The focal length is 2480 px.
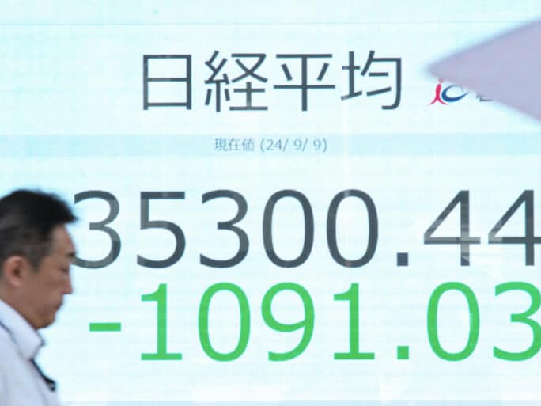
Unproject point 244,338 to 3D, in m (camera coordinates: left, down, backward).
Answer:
(0.09, 0.48, -8.77)

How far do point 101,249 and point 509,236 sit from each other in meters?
1.45

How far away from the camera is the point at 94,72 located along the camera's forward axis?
8.85m

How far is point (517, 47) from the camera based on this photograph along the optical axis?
3842 mm

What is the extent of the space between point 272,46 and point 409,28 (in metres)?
0.49

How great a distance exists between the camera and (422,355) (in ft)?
28.6

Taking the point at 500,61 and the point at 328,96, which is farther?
the point at 328,96

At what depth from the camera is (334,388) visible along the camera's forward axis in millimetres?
8713

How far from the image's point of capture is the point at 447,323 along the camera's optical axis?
875 centimetres

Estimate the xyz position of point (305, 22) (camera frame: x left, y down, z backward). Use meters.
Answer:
(-0.13, -0.64, -8.85)

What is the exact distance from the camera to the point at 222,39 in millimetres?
8850

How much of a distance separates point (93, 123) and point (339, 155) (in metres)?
0.88

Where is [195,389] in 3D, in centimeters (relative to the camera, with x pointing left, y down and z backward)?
(26, 66, -875)

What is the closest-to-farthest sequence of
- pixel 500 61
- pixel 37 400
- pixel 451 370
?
pixel 500 61, pixel 37 400, pixel 451 370

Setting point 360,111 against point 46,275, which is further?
point 360,111

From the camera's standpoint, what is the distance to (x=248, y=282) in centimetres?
881

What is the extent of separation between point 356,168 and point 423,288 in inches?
19.1

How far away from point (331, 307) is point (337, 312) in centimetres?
3

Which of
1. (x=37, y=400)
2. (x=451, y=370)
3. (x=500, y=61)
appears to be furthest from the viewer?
(x=451, y=370)

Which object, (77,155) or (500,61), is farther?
(77,155)

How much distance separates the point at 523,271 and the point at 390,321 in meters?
0.50

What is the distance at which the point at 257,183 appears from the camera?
8.79 meters

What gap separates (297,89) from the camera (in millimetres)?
8830
